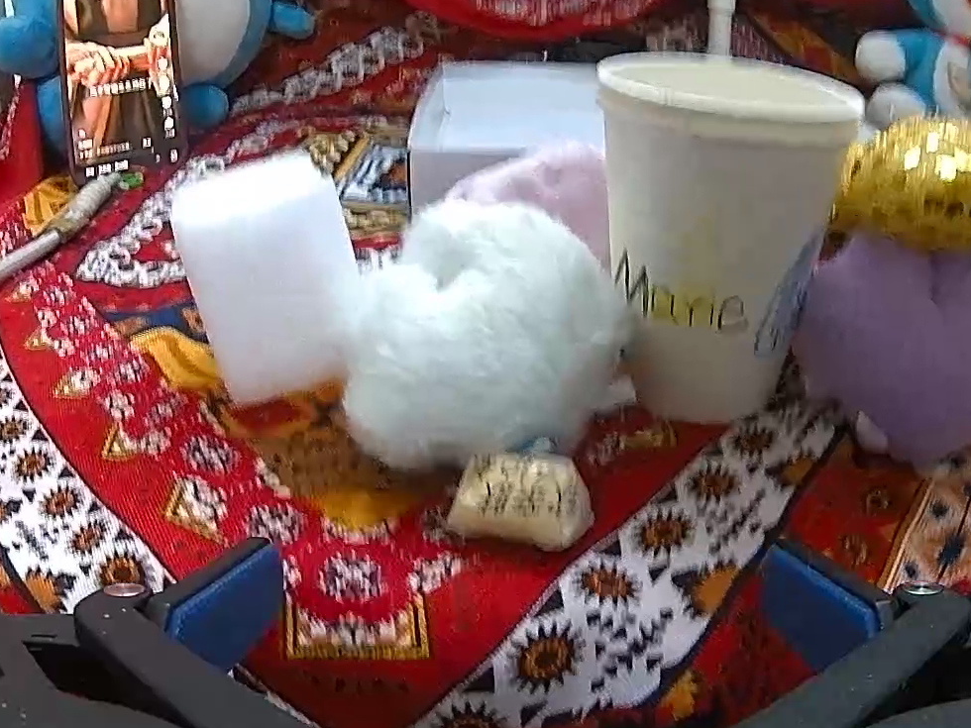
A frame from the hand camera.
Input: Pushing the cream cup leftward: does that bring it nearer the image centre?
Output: yes
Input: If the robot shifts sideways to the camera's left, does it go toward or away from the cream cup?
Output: away from
